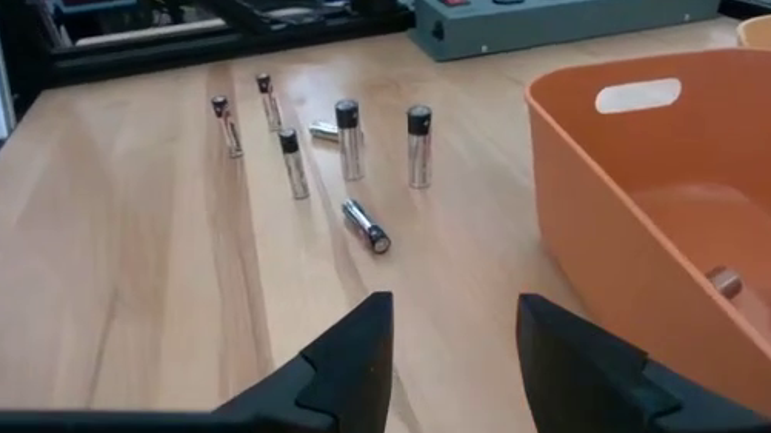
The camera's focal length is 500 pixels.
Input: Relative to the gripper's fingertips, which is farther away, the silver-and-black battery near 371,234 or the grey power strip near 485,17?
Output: the grey power strip
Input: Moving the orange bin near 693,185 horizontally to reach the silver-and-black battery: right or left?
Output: left
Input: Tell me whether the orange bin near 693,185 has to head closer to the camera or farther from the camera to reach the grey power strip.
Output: farther
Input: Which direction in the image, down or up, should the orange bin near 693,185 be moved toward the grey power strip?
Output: up
